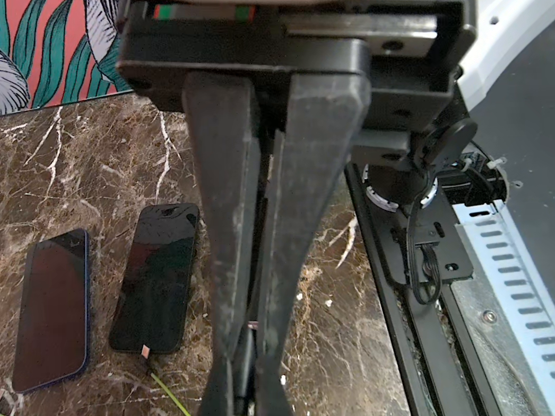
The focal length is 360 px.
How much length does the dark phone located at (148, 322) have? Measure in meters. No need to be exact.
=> That's around 0.14 meters.
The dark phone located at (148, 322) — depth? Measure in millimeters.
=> I'd say 337 millimeters.
